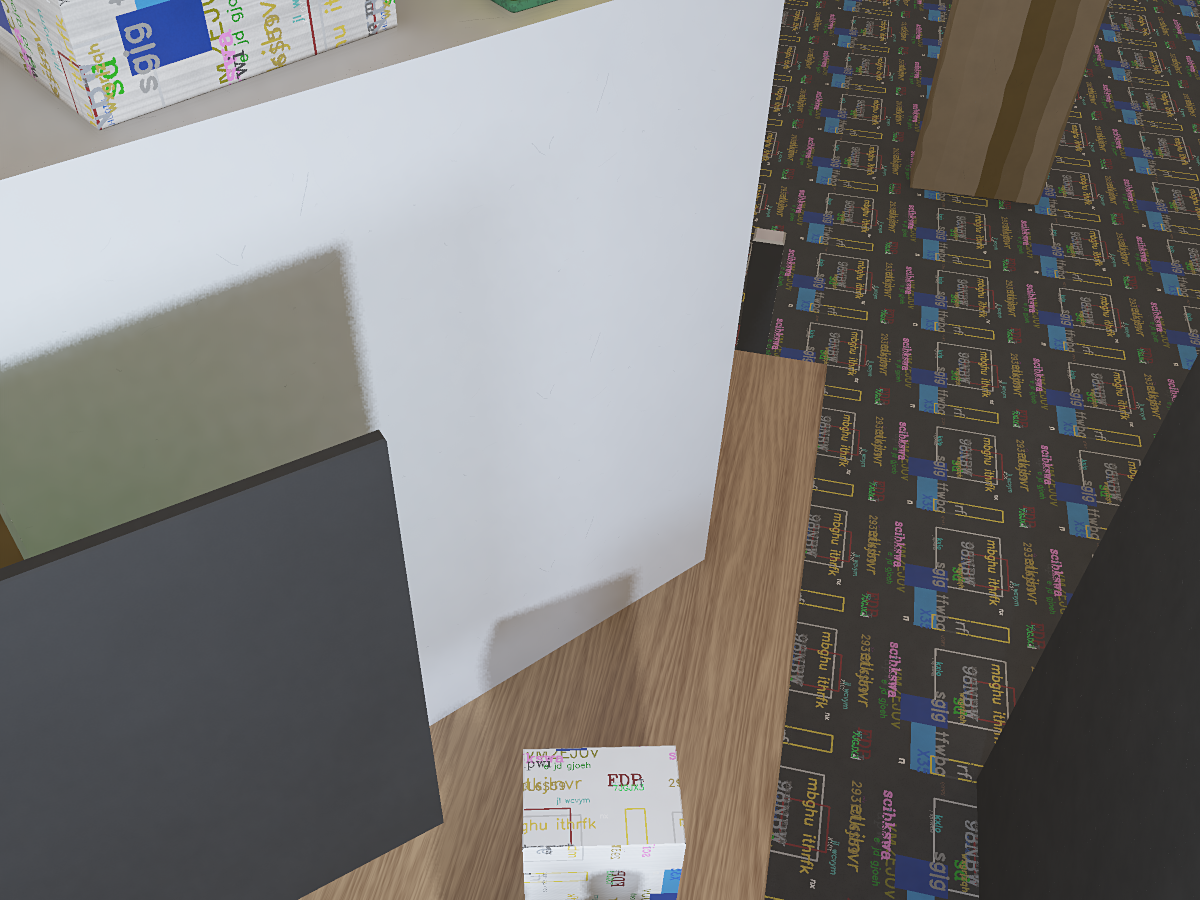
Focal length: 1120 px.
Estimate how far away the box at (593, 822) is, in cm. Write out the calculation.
Actual size ≈ 9.5 cm
Opposite edges: (523, 822), (683, 822)
Apparent size = 683 − 523 = 160 px
Distance from the camera = focal length × actual size ÷ apparent size = 1120 × 9.5 ÷ 160 = 66.5 cm
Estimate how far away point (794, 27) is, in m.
3.649
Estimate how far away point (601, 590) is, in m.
0.935
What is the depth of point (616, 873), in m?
0.673
